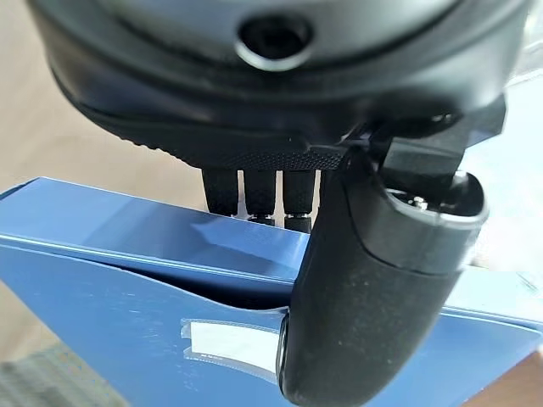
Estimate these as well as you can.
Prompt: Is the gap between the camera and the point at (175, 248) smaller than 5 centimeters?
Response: No.

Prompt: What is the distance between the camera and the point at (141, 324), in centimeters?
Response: 11.9

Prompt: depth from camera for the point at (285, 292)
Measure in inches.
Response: 4.0

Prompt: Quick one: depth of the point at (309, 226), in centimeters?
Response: 16.2

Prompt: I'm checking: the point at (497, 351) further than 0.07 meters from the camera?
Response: Yes.

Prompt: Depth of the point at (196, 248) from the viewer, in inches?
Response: 4.1

